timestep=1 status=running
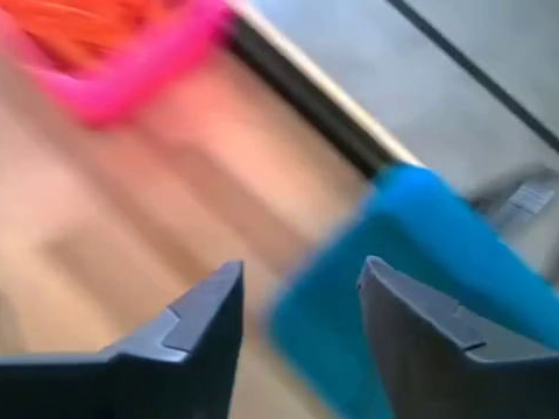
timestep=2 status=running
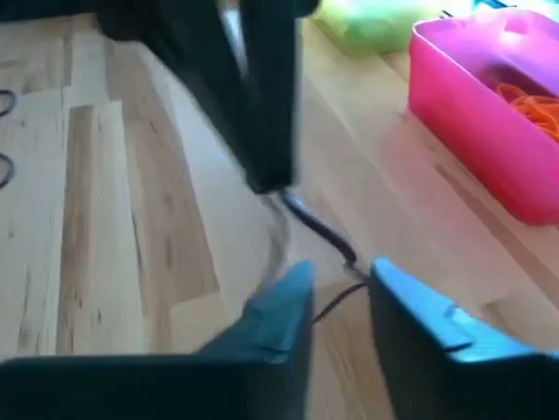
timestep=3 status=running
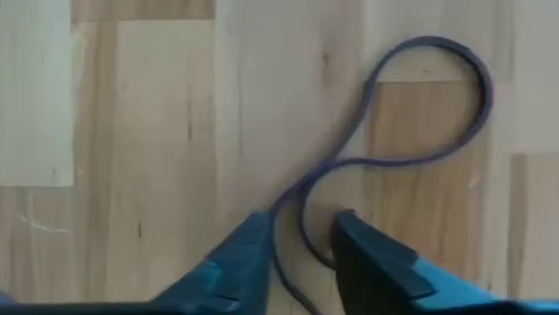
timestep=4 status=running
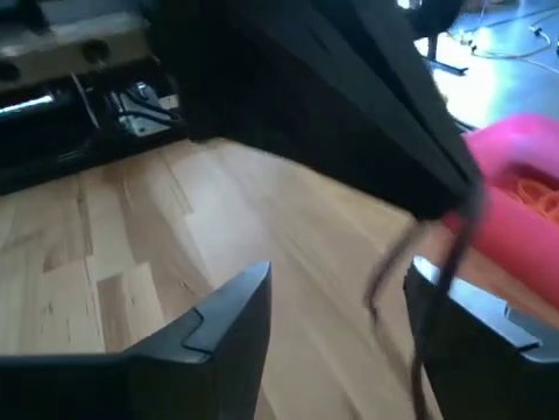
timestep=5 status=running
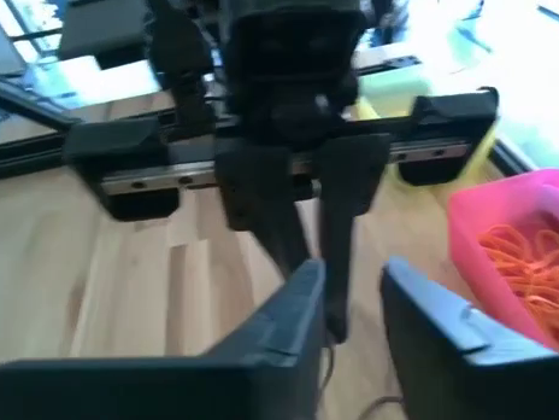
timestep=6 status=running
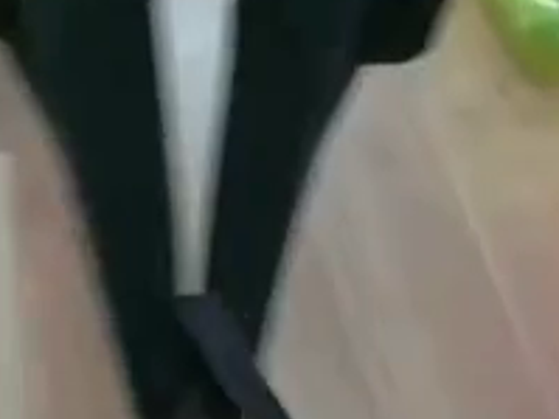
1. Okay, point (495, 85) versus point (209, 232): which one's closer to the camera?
Point (209, 232).
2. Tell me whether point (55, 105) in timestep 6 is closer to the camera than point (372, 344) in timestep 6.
Yes.
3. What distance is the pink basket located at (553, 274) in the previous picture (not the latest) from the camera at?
31.7 centimetres.
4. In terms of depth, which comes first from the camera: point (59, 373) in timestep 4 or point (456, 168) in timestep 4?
Point (59, 373) in timestep 4.
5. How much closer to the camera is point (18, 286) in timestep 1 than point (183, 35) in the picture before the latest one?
30.5 centimetres.
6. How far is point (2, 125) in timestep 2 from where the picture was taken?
34.1 centimetres.
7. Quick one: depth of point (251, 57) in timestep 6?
9.4 centimetres.
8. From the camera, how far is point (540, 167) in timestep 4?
34.1 centimetres.
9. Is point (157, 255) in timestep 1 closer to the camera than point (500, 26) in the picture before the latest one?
Yes.
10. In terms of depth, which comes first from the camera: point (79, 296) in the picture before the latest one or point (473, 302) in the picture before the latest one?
Point (473, 302) in the picture before the latest one.
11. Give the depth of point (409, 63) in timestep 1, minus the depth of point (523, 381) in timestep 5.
146.2 centimetres.
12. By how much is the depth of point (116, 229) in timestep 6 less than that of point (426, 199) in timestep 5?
35.4 centimetres.
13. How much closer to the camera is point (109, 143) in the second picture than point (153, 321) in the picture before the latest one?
7.3 centimetres.
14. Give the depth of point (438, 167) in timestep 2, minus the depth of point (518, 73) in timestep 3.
17.6 centimetres.
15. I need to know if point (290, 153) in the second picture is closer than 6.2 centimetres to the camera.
No.
